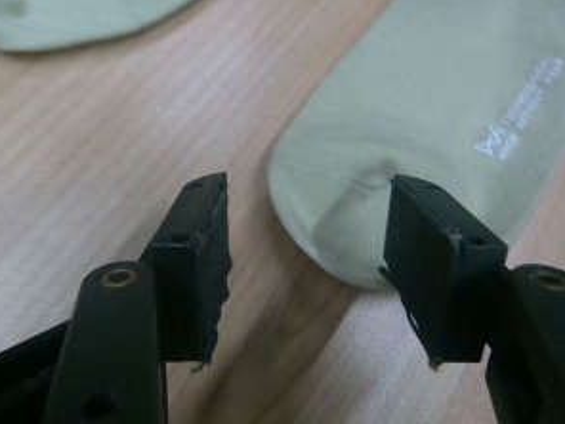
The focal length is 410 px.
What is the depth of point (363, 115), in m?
0.13
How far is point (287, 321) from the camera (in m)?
0.11
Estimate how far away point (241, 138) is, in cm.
12.8
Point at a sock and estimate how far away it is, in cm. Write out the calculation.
Location: (451, 104)
Endpoints: (376, 24), (558, 164)
Apparent size = sqrt((558 - 376)^2 + (164 - 24)^2) = 230 px
True size ≈ 7.7 cm
Distance from the camera = focal length * true size / apparent size = 410 * 7.7 / 230 = 13.7 cm
